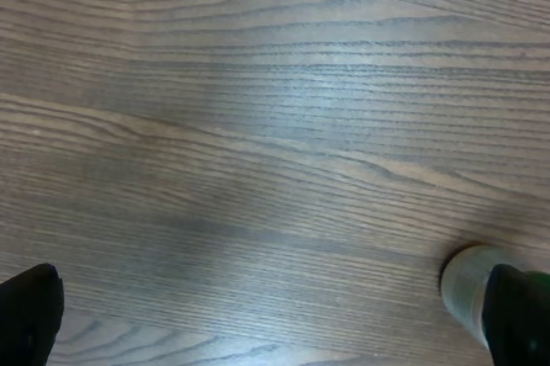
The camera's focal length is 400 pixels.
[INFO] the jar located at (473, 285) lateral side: Right.
